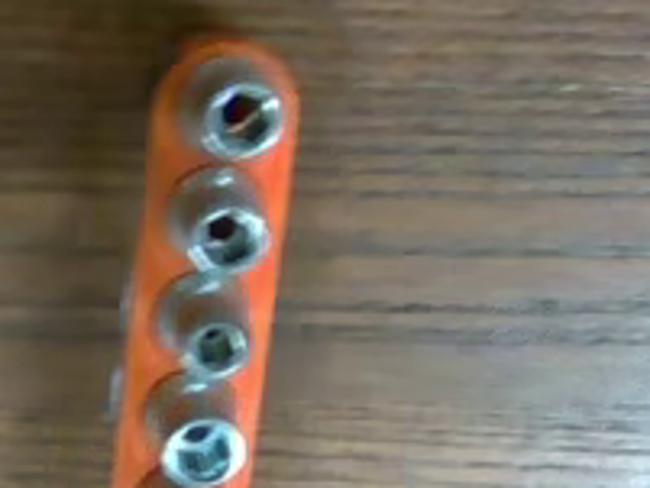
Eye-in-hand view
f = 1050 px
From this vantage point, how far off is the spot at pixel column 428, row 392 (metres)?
0.147 m.
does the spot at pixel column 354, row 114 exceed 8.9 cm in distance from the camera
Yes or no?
Yes.
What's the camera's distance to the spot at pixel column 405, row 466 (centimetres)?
14.9 cm.
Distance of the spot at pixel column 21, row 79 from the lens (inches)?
4.8 in.
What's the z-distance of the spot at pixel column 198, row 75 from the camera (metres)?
0.114 m.
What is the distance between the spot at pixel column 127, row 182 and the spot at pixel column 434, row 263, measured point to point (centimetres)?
4.1 cm.
